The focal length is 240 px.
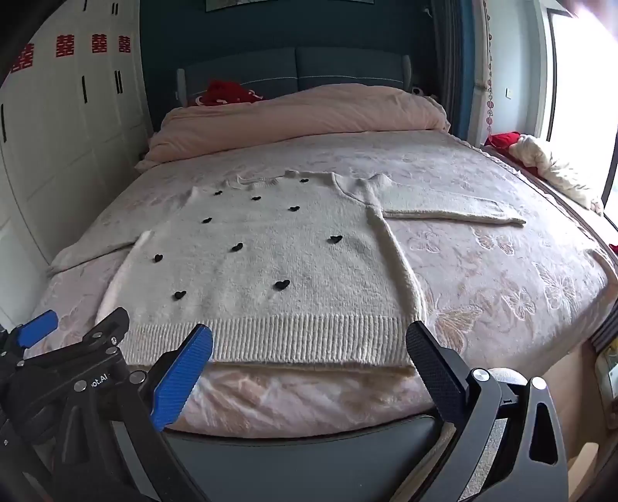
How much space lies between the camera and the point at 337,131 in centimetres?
105.7

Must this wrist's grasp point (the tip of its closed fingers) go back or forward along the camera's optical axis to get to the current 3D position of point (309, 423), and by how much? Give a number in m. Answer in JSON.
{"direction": "forward", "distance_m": 0.067}

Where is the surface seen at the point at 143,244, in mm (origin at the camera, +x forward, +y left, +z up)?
(416, 348, 32)

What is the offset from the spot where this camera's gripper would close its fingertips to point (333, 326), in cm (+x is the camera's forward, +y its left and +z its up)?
(13.5, -2.5, -3.9)

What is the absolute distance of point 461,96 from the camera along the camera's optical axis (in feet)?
4.43

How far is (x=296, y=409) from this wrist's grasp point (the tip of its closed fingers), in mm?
135

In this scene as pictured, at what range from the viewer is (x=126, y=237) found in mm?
449

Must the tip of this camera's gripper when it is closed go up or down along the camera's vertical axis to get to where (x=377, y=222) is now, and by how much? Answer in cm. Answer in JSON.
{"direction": "up", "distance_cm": 10.2}

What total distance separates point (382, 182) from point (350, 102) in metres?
0.90

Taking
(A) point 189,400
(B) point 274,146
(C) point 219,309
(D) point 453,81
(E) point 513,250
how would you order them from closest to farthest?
(A) point 189,400 → (C) point 219,309 → (E) point 513,250 → (B) point 274,146 → (D) point 453,81

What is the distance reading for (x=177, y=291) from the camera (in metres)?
0.32

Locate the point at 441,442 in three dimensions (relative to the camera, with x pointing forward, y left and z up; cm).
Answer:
(16.2, -13.3, -18.5)

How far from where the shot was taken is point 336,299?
0.964ft

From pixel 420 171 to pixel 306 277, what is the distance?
56.3cm

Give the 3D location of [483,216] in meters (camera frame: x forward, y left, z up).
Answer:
(0.433, -0.390, 0.098)

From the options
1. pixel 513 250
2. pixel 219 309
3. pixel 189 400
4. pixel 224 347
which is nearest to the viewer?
pixel 189 400

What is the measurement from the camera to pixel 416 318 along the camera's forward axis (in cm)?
25.2

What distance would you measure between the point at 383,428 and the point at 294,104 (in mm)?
1297

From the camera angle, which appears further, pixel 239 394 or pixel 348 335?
pixel 348 335

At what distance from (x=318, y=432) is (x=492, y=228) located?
51.2 cm

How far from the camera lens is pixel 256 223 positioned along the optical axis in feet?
1.45

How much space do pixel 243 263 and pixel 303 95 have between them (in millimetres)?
1309

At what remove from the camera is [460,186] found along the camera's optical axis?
0.57m

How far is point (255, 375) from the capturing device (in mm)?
229

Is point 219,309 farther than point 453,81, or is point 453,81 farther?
point 453,81

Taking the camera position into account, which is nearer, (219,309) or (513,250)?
(219,309)

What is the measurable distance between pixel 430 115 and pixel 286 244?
1.47 meters
